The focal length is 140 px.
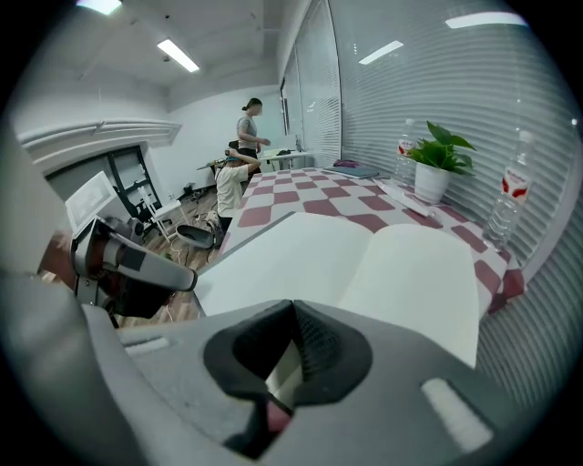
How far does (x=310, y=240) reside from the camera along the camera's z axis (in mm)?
196

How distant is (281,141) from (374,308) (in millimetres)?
2476

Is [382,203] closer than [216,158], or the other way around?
[382,203]

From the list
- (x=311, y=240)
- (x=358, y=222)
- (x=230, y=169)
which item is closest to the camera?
(x=311, y=240)

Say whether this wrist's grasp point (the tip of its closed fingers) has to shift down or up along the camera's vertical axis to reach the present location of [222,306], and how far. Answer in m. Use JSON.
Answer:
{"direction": "down", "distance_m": 0.020}

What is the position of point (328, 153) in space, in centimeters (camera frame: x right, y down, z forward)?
(31.6, -70.3, 108.6)

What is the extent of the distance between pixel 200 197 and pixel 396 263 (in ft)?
13.347

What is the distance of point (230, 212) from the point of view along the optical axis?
4.332 ft

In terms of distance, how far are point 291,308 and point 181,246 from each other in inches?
80.19

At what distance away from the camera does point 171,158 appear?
9.552 feet

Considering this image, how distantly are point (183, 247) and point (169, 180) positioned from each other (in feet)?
10.873

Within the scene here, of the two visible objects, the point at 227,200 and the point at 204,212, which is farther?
the point at 204,212

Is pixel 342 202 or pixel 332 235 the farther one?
pixel 342 202

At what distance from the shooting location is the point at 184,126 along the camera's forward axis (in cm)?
257.1

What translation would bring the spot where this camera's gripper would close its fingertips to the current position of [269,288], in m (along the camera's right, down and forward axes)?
(-0.017, 0.005, 0.030)

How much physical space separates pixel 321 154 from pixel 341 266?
1.396 m

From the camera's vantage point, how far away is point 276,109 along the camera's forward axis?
2.760m

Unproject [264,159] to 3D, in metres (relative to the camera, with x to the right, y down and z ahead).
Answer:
(-0.324, -0.869, 1.488)

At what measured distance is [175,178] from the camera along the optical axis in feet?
10.542

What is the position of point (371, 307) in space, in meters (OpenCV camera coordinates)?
(0.063, 0.059, 0.093)

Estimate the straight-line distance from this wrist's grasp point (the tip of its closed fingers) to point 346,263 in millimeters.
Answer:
88

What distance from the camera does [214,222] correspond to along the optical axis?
1.313m

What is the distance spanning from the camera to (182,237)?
1.217m

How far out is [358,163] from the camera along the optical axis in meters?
0.686

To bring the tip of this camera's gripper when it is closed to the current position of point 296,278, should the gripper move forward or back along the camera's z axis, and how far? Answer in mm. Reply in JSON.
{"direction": "forward", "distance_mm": 39}

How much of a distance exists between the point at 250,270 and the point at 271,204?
0.657 feet

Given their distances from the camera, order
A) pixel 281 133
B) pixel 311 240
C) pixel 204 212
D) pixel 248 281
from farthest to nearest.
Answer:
pixel 281 133
pixel 204 212
pixel 311 240
pixel 248 281
